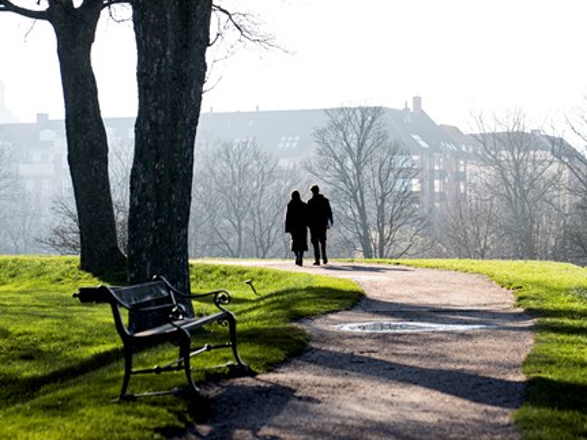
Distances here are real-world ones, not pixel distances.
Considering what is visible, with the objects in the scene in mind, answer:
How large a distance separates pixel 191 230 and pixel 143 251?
63.8 meters

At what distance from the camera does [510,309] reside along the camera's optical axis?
15.8m

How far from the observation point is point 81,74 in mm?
24662

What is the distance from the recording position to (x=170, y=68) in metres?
13.7

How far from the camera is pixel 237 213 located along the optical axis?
252 ft

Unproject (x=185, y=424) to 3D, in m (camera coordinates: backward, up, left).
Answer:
(-7.75, -1.50, 0.79)

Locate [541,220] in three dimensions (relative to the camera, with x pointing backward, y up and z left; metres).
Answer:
(-77.40, 0.00, -18.30)

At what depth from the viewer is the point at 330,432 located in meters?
7.33

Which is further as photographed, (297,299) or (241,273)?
(241,273)

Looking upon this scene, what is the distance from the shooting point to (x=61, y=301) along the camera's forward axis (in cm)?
2033

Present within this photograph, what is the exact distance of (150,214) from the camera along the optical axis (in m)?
13.9

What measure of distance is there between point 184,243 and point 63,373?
2545 mm

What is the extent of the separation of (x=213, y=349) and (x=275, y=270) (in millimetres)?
13970

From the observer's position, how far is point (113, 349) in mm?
13797

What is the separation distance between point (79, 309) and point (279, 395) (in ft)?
34.7

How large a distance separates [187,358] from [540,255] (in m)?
67.2

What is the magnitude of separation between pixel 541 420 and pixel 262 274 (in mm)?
17362

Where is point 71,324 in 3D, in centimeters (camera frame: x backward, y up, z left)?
(-1629, -161, 341)

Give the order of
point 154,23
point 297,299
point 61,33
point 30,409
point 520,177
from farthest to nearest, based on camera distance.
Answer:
point 520,177, point 61,33, point 297,299, point 154,23, point 30,409

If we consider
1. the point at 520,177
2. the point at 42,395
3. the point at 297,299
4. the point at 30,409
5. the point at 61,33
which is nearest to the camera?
the point at 30,409

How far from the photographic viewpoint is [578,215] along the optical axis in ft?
231

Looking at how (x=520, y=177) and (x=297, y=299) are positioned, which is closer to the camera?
(x=297, y=299)

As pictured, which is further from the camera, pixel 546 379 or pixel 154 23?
pixel 154 23
